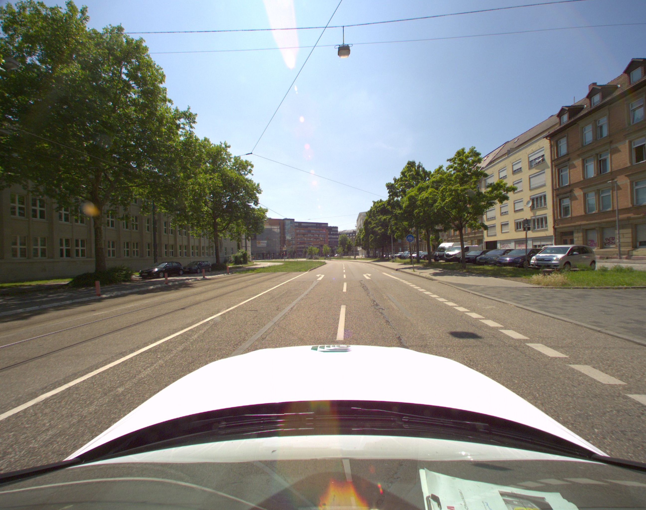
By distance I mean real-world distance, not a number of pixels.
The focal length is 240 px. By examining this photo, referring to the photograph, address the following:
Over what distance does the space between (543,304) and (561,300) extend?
3.56 ft

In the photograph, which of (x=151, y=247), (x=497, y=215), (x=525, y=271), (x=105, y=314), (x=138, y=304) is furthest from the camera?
(x=497, y=215)

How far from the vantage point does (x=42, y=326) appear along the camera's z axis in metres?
5.74

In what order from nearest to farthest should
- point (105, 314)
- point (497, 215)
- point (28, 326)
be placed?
point (28, 326) → point (105, 314) → point (497, 215)

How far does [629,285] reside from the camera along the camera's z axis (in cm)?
880

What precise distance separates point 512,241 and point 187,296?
4263 cm

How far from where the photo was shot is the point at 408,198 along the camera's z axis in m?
17.7

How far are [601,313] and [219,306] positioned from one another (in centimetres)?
999

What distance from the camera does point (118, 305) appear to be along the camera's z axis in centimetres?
810

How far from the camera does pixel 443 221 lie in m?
19.8

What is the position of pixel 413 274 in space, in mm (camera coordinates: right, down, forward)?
(6214, 1513, 17507)

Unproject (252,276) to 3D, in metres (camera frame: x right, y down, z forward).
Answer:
(-5.98, 1.78, 19.14)

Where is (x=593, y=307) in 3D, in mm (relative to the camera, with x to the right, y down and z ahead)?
(6809, 1376, 6196)

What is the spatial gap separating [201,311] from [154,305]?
248 cm

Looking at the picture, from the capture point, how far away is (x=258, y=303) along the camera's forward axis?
7.81 m

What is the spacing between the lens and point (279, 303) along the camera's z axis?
7.67m

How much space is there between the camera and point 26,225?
21.0m

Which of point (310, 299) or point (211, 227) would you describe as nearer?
point (310, 299)

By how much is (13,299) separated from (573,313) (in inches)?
863

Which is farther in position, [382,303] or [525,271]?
[525,271]

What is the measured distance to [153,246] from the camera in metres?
35.2

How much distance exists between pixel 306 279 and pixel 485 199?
12.3 metres

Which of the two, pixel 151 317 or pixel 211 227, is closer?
pixel 151 317
